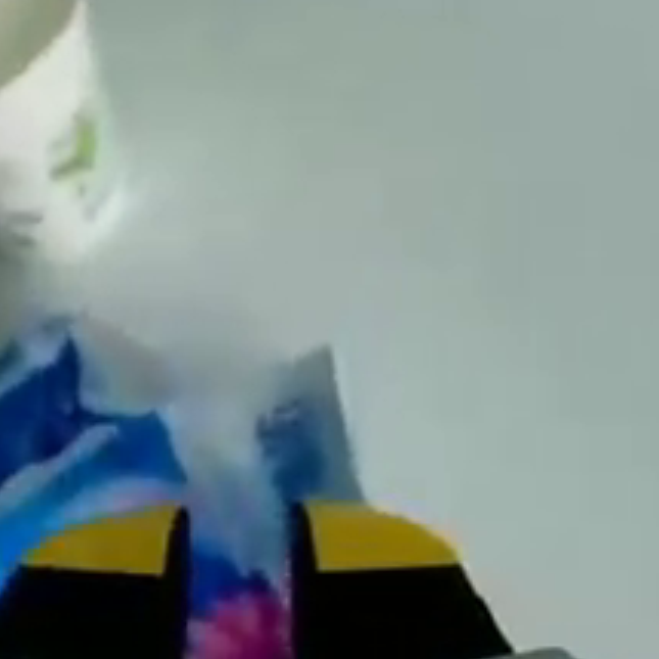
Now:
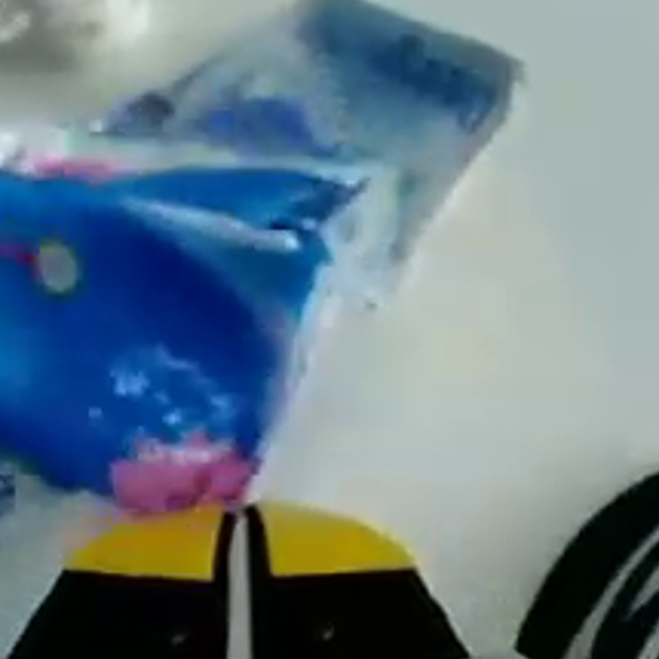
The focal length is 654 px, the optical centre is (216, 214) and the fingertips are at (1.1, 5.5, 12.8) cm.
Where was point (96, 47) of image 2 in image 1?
[32, 257]
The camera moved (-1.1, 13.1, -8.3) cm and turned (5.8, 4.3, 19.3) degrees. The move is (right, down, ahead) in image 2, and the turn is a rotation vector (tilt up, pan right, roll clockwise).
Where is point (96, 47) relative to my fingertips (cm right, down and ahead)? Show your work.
Match in image 1: (32, 257)
Lens distortion: small
With the camera's turn undone = (32, 257) rotated by (-5.8, -4.3, -19.3) degrees = (12, 394)
Disparity in y = 394 - 47 = 347 px
Pixels from centre = 394 - 214 = 180 px
Depth = (focal length * move down - pixels from centre * move ahead) / disparity = (654 * 13.1 - 180 * (-8.3)) / 347 = (8567.4 - (-1494)) / 347 = 10061.4 / 347 = 29.0 cm
Right of the camera ≈ -5.5 cm
Down from the camera ≈ -7.7 cm
Offset = (right, down, depth) - fingertips = (-5.5, -7.7, 29.0) - (1.1, 5.5, 12.8) = (-6.6, -13.2, 16.2) cm
Would the fingertips close on that exact spot? no
